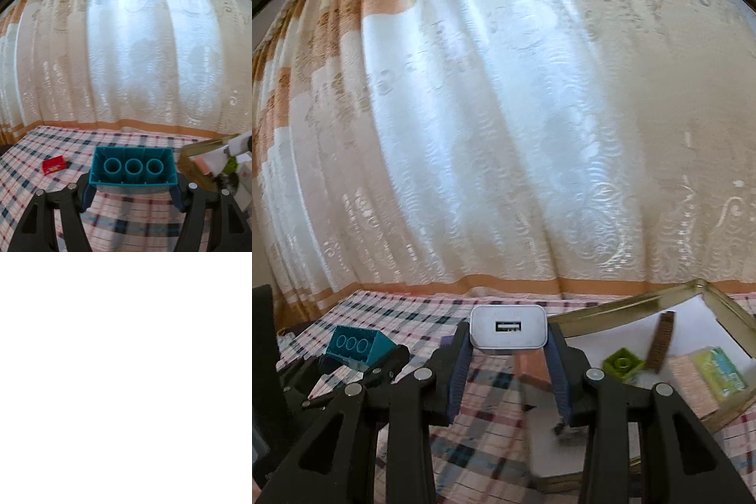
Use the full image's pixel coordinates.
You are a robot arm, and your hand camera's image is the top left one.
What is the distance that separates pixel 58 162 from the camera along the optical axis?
0.242m

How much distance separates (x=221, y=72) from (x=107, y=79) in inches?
13.50

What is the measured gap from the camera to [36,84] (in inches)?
15.53

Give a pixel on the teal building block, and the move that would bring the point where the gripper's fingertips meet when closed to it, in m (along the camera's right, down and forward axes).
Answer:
[134,169], offset (-0.001, -0.008, -0.040)

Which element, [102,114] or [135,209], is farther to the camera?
[102,114]

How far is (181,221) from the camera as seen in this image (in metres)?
0.130

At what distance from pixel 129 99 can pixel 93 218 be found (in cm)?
33.8

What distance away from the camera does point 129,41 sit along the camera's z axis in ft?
0.988

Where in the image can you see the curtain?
(135,68)

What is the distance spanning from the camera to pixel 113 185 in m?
0.071

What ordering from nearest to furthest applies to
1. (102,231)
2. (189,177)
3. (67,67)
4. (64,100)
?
(102,231) → (189,177) → (67,67) → (64,100)

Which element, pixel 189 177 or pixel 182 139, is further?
pixel 182 139

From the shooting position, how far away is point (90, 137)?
38.3 cm

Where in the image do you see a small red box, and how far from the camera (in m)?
(54,165), 0.232 m

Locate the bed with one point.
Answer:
[29,170]

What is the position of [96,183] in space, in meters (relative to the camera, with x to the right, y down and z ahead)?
(-0.021, 0.039, 0.073)

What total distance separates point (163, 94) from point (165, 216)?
0.985 feet

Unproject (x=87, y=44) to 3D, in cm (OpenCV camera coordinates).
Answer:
(-12.0, -24.9, 28.3)

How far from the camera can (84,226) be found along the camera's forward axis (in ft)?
0.430

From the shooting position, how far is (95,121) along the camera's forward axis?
418 mm

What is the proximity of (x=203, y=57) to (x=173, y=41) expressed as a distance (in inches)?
3.85
